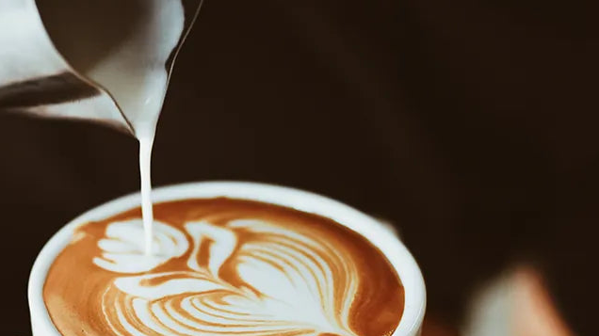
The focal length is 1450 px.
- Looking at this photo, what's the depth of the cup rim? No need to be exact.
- 433 mm.
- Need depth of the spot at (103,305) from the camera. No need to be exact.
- 380 mm.
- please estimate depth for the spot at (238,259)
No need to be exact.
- 408 mm.
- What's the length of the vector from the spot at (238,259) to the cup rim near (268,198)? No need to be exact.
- 34 mm.
